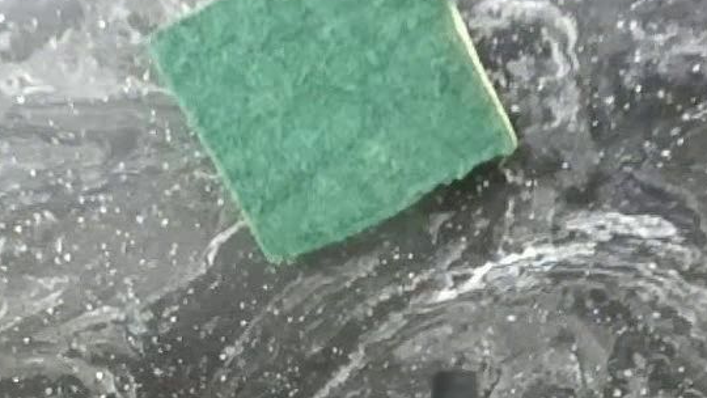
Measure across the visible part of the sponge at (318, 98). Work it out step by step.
True span: about 7.7 cm
Edges: (210, 156), (463, 21)
Span in pixels = sqrt((463 - 210)^2 + (156 - 21)^2) = 287 px
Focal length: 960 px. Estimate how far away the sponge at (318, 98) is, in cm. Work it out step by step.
Depth = focal length * true span / span in pixels = 960 * 7.7 / 287 = 25.8 cm
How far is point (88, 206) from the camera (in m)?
0.284
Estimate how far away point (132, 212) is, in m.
0.284
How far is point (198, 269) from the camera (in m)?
0.289
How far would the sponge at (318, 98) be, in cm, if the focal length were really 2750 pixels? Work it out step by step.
Depth = focal length * true span / span in pixels = 2750 * 7.7 / 287 = 73.8 cm
